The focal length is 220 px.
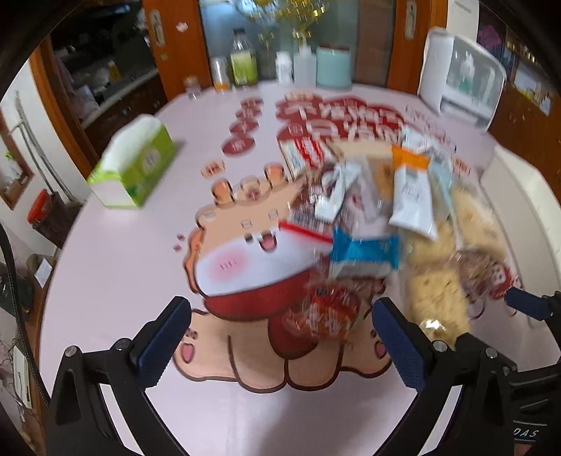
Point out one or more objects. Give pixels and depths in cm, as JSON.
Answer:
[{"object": "pink table", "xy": [116, 253], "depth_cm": 22.7}, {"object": "green tissue box", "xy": [135, 165], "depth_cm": 23.7}, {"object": "red-wrapped snack", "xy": [326, 312], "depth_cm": 15.2}]

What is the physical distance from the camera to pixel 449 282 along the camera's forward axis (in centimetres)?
15.5

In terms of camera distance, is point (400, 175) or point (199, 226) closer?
point (400, 175)

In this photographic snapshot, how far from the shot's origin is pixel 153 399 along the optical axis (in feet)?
0.442

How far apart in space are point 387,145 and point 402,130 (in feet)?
0.176

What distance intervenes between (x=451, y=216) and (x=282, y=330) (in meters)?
0.219

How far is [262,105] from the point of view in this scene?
1.404ft

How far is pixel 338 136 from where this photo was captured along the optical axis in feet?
1.103

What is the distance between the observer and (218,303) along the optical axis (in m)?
0.191

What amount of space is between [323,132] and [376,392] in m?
0.381

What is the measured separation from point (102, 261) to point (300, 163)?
0.302 m

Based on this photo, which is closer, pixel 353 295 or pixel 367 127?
pixel 353 295

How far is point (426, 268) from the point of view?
177 millimetres

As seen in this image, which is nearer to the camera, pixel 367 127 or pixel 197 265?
pixel 197 265

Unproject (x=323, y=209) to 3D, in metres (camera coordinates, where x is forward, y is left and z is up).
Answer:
(0.213, -0.045, 0.028)

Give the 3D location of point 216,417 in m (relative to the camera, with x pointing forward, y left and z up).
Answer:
(0.131, 0.053, -0.154)

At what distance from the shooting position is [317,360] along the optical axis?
15.9cm

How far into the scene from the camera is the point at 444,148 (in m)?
0.333
